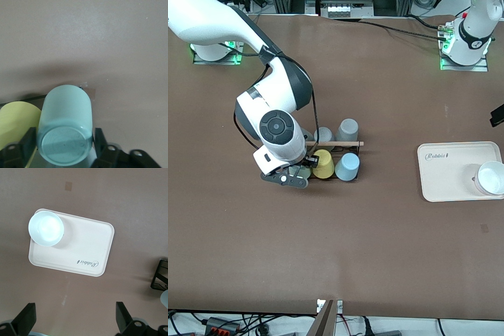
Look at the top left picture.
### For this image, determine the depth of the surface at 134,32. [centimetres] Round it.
27 cm

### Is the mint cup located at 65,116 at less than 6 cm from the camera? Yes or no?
No

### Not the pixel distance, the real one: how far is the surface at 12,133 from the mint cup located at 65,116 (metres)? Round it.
0.07 m

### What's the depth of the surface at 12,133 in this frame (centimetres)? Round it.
15 cm

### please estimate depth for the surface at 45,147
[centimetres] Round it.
13 cm

